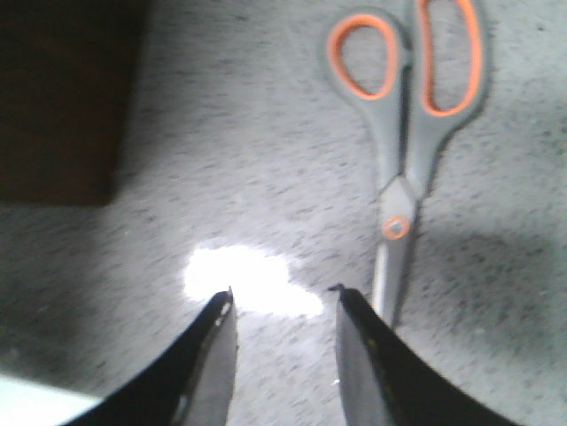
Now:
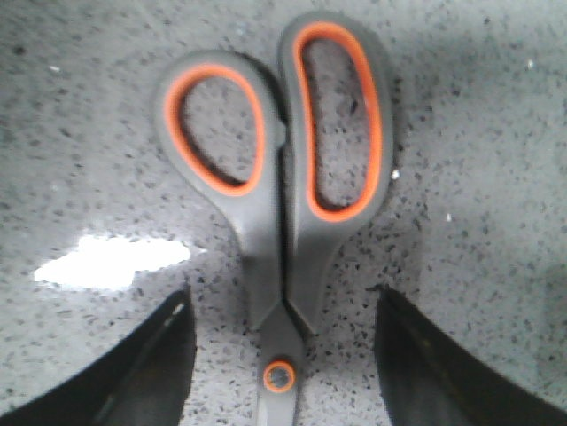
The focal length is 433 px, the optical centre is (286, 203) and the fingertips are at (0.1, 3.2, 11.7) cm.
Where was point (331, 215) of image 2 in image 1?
[439, 112]
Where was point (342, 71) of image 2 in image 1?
[452, 17]
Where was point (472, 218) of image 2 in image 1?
[553, 121]
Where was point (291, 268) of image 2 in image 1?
[407, 150]
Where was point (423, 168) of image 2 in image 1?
[514, 84]
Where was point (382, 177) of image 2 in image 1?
[479, 86]
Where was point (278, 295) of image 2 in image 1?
[397, 169]
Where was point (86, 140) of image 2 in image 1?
[276, 72]
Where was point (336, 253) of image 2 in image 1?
[441, 139]
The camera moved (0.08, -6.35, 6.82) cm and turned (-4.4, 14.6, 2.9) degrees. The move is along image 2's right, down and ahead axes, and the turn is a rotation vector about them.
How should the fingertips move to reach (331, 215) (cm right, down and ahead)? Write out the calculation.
Match in image 1: (439, 112)
Lens distortion: small
Without the rotation = (439, 112) rotated by (4.4, -14.6, -2.9) degrees = (319, 78)
Disparity in y = 78 - 215 = -137 px
Pixels from centre = 78 - 203 = -125 px
Depth = (focal length × move down - pixels from centre × move ahead) / disparity = (433 × (-6.35) - (-125) × 6.82) / (-137) = (-2749.55 - (-852.5)) / (-137) = -1897.05 / (-137) = 13.8 cm
Right of the camera = (x - centre x) × depth / focal length = (331 - 286) × 13.8 / 433 = 1.4 cm
Down from the camera = (y - centre y) × depth / focal length = (215 - 203) × 13.8 / 433 = 0.4 cm
Offset = (right, down, depth) - fingertips = (1.4, 0.4, 13.8) - (0.1, 3.2, 11.7) = (1.3, -2.8, 2.1) cm
Would closing now pinch that exact spot? no
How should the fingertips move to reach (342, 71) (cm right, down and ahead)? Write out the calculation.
Match in image 1: (452, 17)
Lens distortion: small
Without the rotation = (452, 17) rotated by (4.4, -14.6, -2.9) degrees = (328, -17)
Disparity in y = -17 - 71 = -88 px
Pixels from centre = -17 - 203 = -220 px
Depth = (focal length × move down - pixels from centre × move ahead) / disparity = (433 × (-6.35) - (-220) × 6.82) / (-88) = (-2749.55 - (-1500.4)) / (-88) = -1249.15 / (-88) = 14.2 cm
Right of the camera = (x - centre x) × depth / focal length = (342 - 286) × 14.2 / 433 = 1.8 cm
Down from the camera = (y - centre y) × depth / focal length = (71 - 203) × 14.2 / 433 = -4.3 cm
Offset = (right, down, depth) - fingertips = (1.8, -4.3, 14.2) - (0.1, 3.2, 11.7) = (1.7, -7.5, 2.5) cm
Would closing now pinch that exact spot? no
